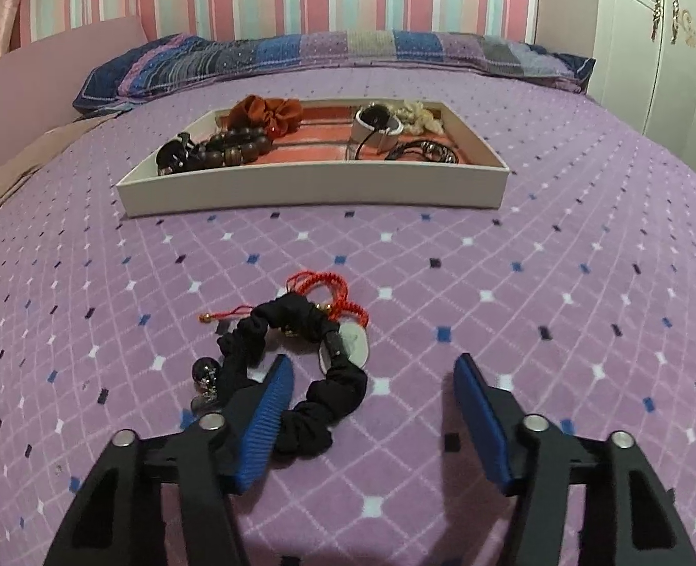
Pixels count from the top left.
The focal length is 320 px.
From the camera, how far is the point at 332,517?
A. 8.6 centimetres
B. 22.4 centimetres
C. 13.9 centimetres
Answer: A.
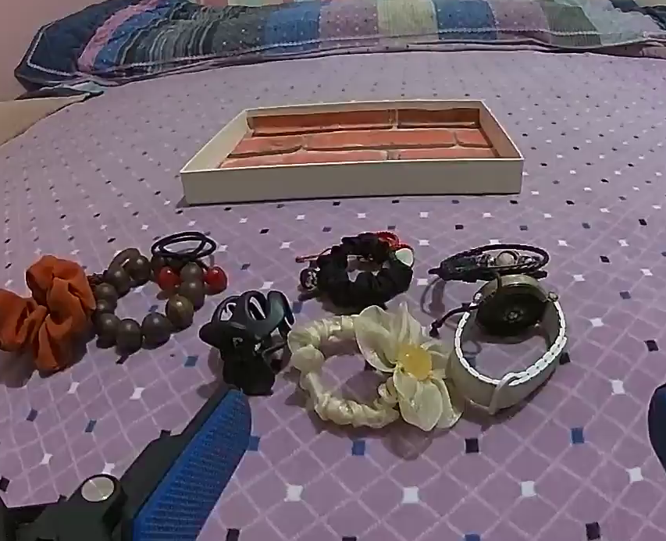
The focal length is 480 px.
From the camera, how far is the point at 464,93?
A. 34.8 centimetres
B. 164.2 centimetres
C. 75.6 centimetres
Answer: C.
